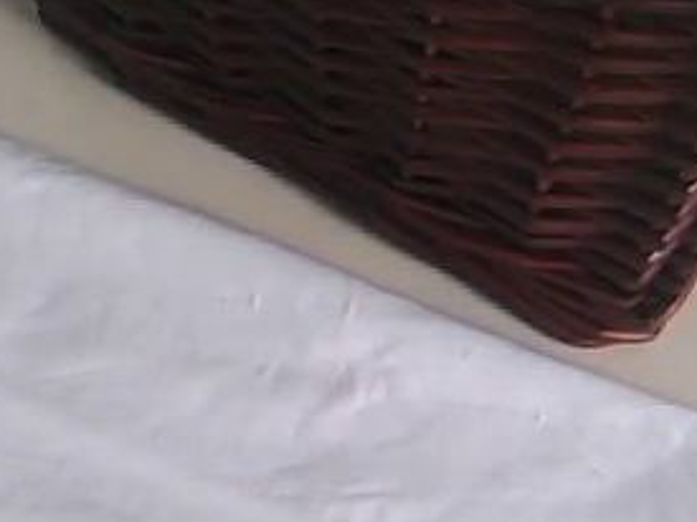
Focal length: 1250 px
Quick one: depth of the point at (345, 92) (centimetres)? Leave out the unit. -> 41.3
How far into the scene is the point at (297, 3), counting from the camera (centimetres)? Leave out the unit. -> 38.9
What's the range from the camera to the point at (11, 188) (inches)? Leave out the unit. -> 18.4
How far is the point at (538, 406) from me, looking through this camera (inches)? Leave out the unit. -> 17.0
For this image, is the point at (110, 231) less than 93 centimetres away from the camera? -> yes
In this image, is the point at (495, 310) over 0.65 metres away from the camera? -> no
